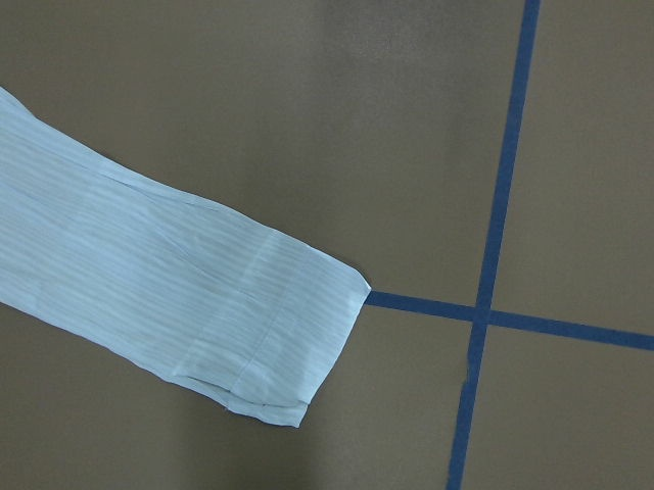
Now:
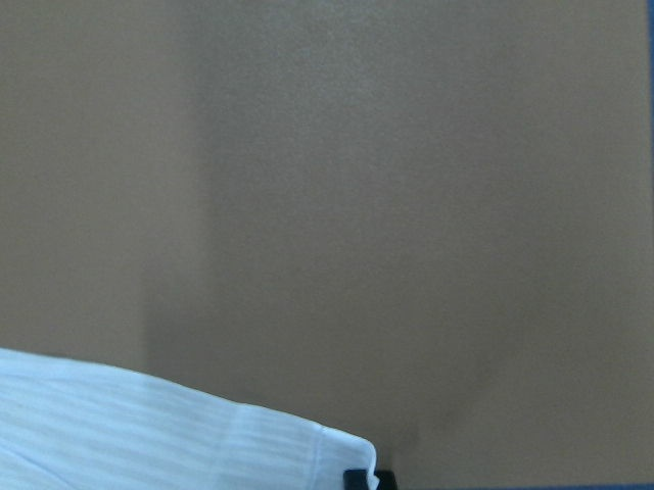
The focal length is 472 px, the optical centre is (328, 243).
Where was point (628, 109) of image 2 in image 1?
[485, 123]
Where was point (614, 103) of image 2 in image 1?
[479, 118]
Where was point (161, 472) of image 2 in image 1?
[231, 255]
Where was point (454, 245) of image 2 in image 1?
[388, 173]
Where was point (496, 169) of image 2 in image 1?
[415, 141]
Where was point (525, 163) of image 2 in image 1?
[430, 140]
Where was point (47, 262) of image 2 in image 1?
[193, 147]
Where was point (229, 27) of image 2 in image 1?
[300, 50]
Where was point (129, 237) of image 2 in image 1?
[234, 142]
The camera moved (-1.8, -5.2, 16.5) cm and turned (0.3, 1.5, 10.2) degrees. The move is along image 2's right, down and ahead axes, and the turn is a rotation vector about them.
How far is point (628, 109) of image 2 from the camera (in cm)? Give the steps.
Same point in image 1: (485, 123)
Lens distortion: small
With the camera's turn undone = (485, 123) rotated by (-0.3, -1.5, -10.2) degrees = (448, 102)
Disparity in x = 448 - 628 = -180 px
Pixels from centre = 448 - 328 = 120 px
Depth = (focal length * move right - pixels from centre * move ahead) / disparity = (472 * (-1.8) - 120 * 16.5) / (-180) = (-849.6 - 1980) / (-180) = -2829.6 / (-180) = 15.7 cm
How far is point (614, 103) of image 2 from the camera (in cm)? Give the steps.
Same point in image 1: (479, 118)
Lens distortion: small
With the camera's turn undone = (479, 118) rotated by (-0.3, -1.5, -10.2) degrees = (441, 98)
Disparity in x = 441 - 614 = -173 px
Pixels from centre = 441 - 328 = 113 px
Depth = (focal length * move right - pixels from centre * move ahead) / disparity = (472 * (-1.8) - 113 * 16.5) / (-173) = (-849.6 - 1864.5) / (-173) = -2714.1 / (-173) = 15.7 cm
